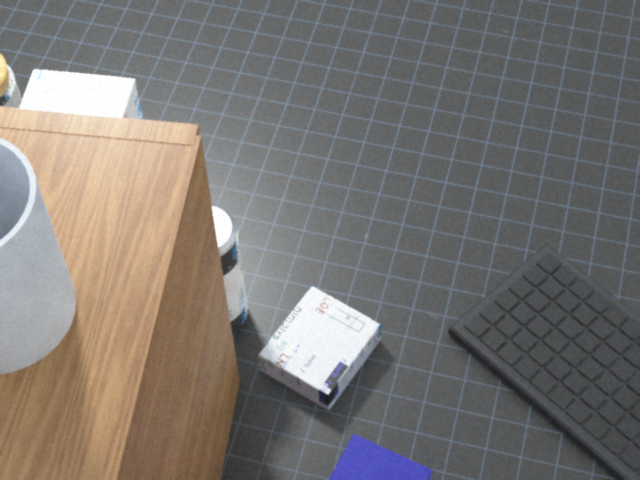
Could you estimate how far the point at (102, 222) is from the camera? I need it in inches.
28.4 inches

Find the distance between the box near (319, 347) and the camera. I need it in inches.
40.1 inches

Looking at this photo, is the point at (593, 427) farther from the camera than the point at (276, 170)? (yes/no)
no

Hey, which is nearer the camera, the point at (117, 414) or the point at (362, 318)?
the point at (117, 414)

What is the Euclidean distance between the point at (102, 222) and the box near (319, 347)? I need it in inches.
13.3 inches

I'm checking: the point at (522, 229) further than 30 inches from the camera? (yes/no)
yes

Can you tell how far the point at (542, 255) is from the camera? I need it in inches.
42.7 inches

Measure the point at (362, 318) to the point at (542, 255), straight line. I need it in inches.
7.1 inches

